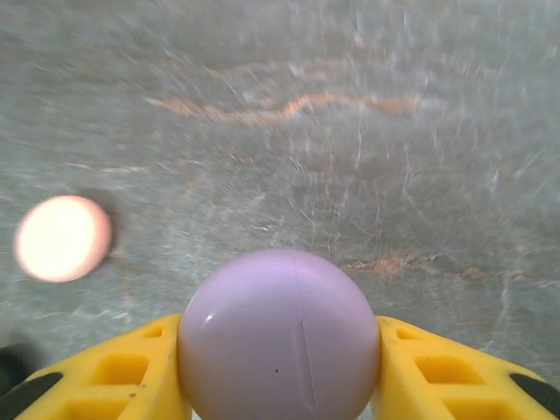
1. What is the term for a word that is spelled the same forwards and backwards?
Such a word is called a palindrome.
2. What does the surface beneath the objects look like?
It is a grey, stone-like surface with rust-coloured veins.
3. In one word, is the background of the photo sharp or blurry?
Blurry
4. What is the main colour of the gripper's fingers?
The gripper's fingers are mainly yellow.
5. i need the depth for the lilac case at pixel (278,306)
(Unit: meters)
It's about 0.074 metres away.
